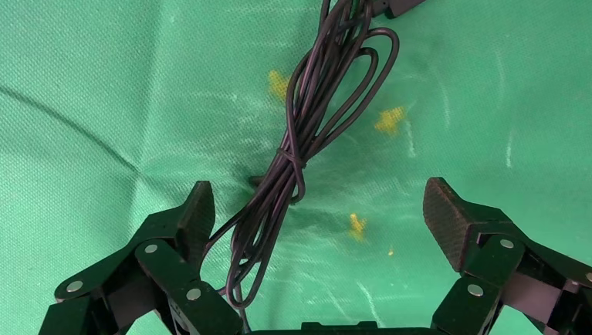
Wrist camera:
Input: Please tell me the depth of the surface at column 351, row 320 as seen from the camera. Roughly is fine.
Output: Close to 21 centimeters.
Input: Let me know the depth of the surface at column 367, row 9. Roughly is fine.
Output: About 14 centimeters.
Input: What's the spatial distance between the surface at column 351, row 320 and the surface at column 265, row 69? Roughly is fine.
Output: They're about 16 centimeters apart.
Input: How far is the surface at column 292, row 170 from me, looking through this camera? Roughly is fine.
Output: It's about 16 centimeters away.
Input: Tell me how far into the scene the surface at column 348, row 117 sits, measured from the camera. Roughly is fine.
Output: Close to 16 centimeters.
